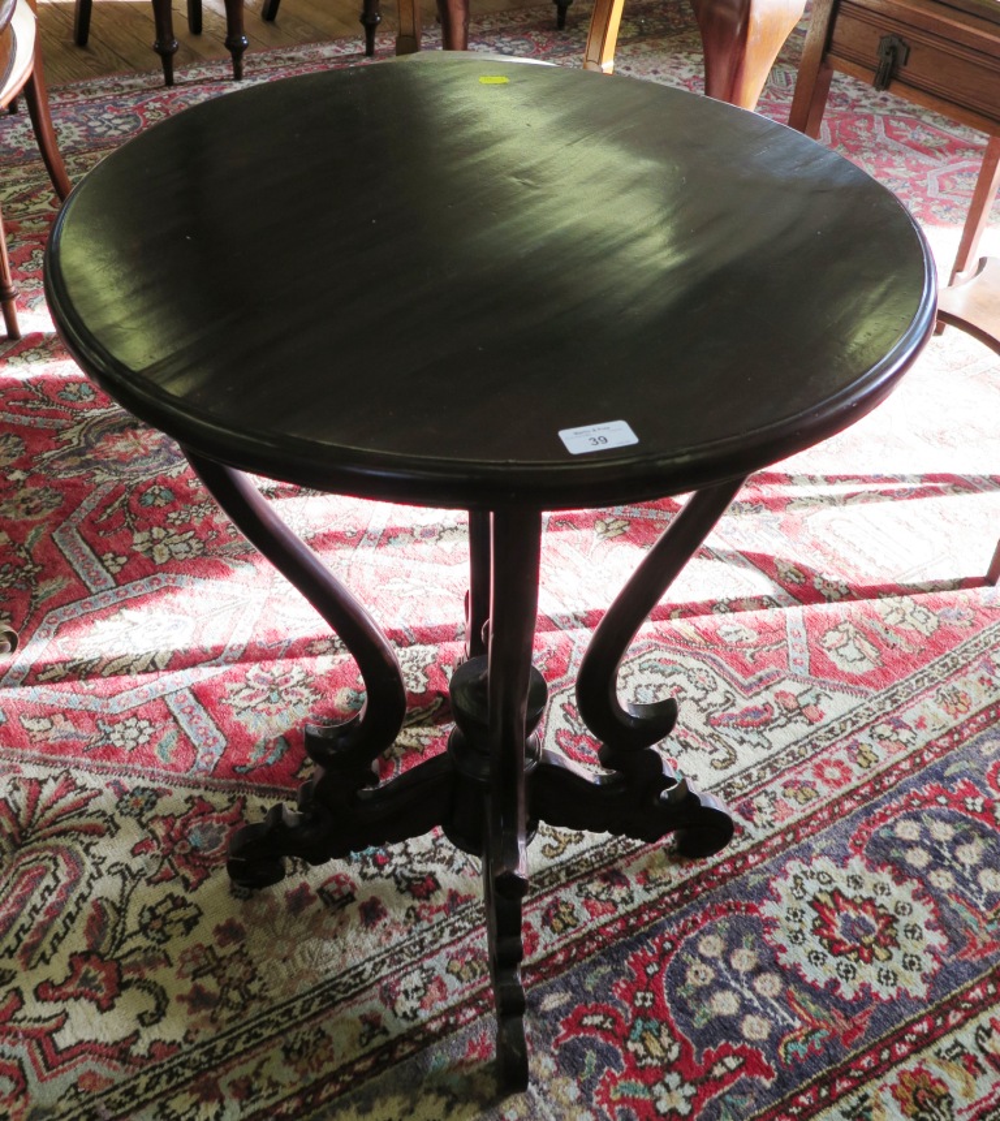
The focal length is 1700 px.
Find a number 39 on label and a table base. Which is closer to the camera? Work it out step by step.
Number 39 on label: at (598, 438), depth ~ 104.6 cm
Table base: at (485, 733), depth ~ 138.4 cm
Compare the depths: 104.6 < 138.4
Closer to the camera: number 39 on label
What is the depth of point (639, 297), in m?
1.15
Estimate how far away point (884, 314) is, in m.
1.14
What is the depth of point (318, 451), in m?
1.04
